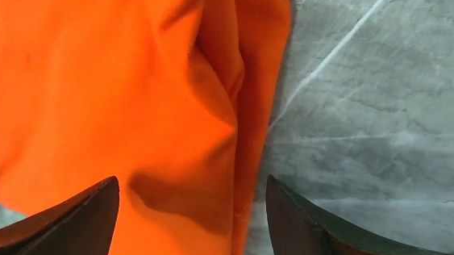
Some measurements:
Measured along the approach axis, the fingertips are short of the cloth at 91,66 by 4.2 centimetres.
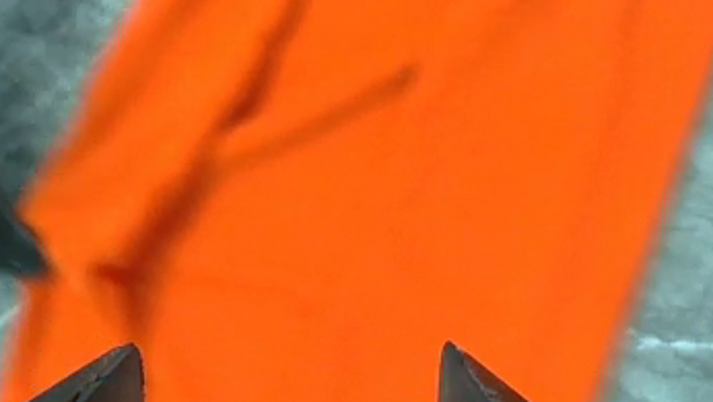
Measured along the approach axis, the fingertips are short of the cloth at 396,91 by 18.3 centimetres.
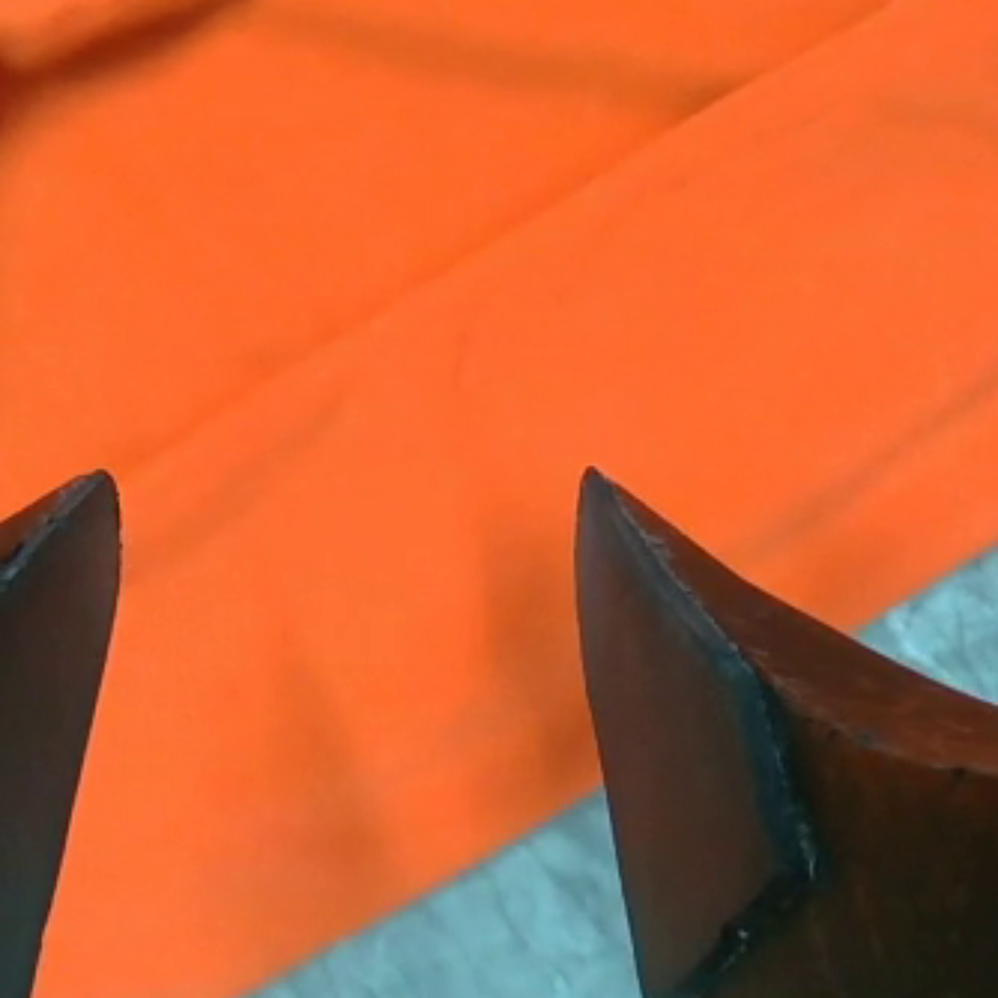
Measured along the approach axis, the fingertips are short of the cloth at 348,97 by 11.9 centimetres.
